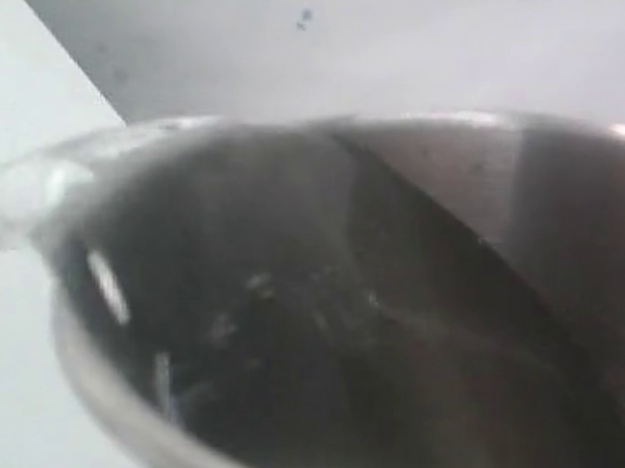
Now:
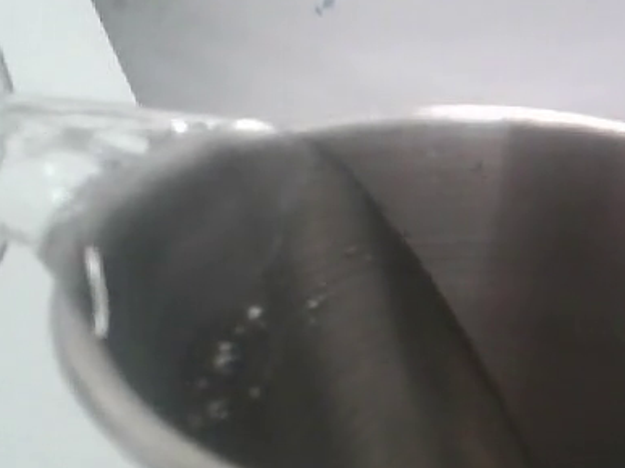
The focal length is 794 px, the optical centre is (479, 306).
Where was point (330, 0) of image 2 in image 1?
[308, 13]
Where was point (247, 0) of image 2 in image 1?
[231, 34]
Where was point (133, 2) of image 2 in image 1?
[130, 69]
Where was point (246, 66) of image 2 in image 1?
[248, 97]
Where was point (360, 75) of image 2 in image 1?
[354, 71]
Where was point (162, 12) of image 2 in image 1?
[158, 69]
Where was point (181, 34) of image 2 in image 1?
[181, 85]
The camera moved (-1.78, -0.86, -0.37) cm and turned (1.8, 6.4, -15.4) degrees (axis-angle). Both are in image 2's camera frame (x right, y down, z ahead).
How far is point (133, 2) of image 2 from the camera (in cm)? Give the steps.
Same point in image 1: (130, 69)
Lens distortion: small
Corrected for the turn = (130, 69) rotated by (-1.8, -6.4, 15.4) degrees = (101, -15)
Shift in x = 101 - 133 = -32 px
Pixels from centre = 101 - 479 = -378 px
Depth = (focal length · move right - pixels from centre · move ahead) / shift = (794 · (-1.78) - (-378) · (-0.37)) / (-32) = (-1413.32 - 139.86) / (-32) = -1553.18 / (-32) = 48.5 cm
